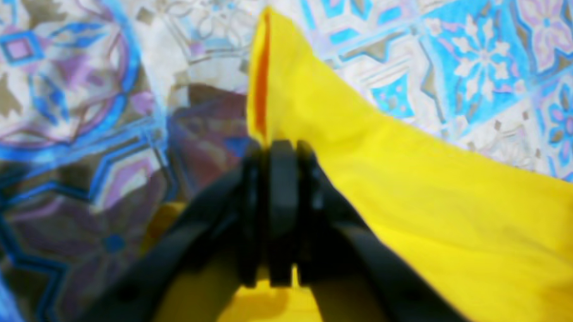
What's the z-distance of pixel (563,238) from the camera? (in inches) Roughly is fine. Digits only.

11

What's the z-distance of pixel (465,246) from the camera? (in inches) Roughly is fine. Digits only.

9

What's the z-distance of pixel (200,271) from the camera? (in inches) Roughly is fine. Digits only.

3

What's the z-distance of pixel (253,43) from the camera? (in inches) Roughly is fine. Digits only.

7

